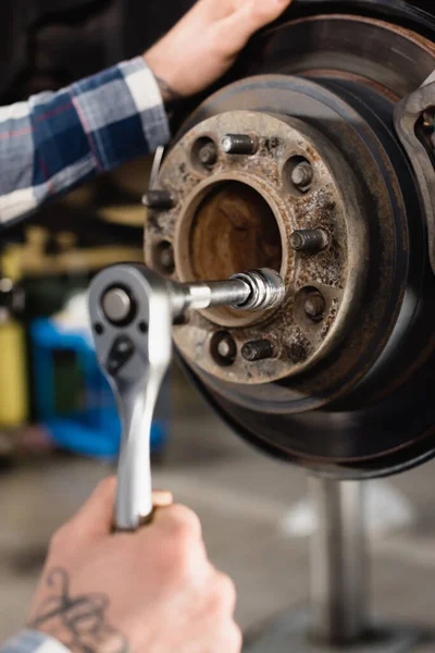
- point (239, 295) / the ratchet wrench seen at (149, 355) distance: 9.8 centimetres
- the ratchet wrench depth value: 59.6 centimetres
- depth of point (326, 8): 77.3 centimetres
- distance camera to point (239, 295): 67.5 centimetres
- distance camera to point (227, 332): 77.3 centimetres
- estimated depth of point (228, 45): 80.5 centimetres
